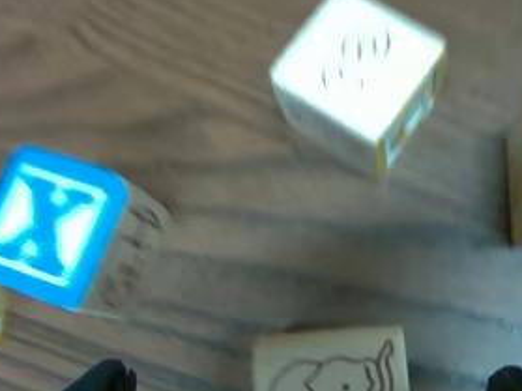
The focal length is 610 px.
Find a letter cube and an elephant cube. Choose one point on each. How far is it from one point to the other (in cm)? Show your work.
Letter cube: pixel (72, 225), depth ≈ 13.2 cm
Elephant cube: pixel (328, 373), depth ≈ 11.8 cm
Difference across the image ≈ 6.2 cm
Depth difference = 13.2 - 11.8 = 1.4 cm
Total distance = √(difference across the image² + depth difference²) = √(6.2² + 1.4²) = 6.4 cm
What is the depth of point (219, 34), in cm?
17.9
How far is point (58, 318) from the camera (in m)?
0.16
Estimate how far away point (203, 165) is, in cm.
16.6
